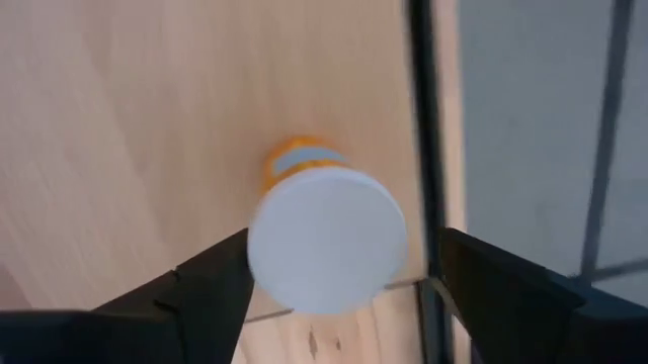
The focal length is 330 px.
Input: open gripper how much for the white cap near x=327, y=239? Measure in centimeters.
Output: 4.6 cm.
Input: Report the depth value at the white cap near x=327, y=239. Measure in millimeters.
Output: 96 mm.
